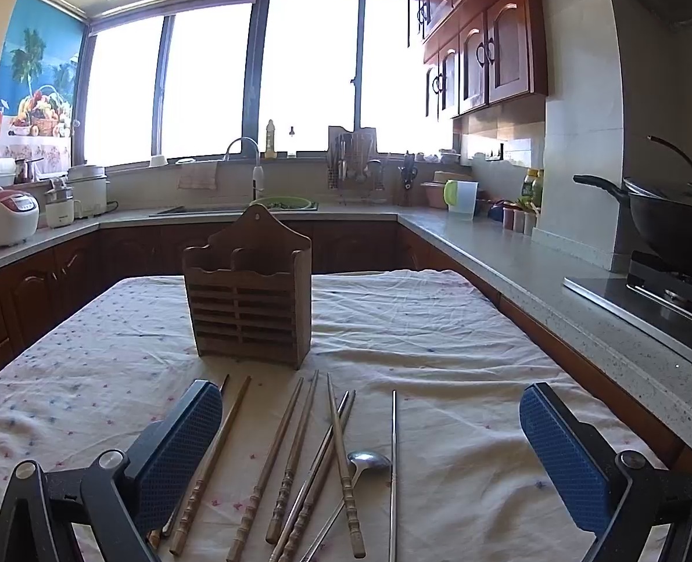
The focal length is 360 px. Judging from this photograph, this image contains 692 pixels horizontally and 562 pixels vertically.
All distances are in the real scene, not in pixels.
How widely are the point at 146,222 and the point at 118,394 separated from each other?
52.66 inches

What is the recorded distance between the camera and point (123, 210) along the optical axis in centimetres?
190.4

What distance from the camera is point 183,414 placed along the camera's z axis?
0.085 meters

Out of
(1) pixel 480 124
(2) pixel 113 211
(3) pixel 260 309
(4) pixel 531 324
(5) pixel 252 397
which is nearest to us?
(5) pixel 252 397

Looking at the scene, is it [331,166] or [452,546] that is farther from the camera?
[331,166]

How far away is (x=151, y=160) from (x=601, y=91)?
2.279m

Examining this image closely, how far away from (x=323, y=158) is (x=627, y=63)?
163.5cm

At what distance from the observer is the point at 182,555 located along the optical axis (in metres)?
0.164

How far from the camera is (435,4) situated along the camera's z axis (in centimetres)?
125.0

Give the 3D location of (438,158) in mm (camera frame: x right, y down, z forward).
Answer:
(554, -739, 2022)

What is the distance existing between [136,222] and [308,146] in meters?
1.121

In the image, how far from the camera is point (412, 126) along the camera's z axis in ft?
6.817

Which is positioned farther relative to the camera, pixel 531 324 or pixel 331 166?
pixel 331 166

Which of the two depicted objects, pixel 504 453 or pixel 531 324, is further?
pixel 531 324

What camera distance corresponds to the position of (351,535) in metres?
0.187

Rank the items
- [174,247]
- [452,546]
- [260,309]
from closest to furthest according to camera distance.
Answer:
[452,546] < [260,309] < [174,247]

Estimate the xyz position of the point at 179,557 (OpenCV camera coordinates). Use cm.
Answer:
(-11.3, 18.0, 16.2)

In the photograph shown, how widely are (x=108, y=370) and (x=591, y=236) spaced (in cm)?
99.4

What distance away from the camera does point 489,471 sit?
0.246 m

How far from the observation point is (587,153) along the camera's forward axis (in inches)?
27.81

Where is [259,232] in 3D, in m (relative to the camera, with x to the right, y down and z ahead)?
(-0.109, -0.061, 0.441)

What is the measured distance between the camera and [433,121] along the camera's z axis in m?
1.798
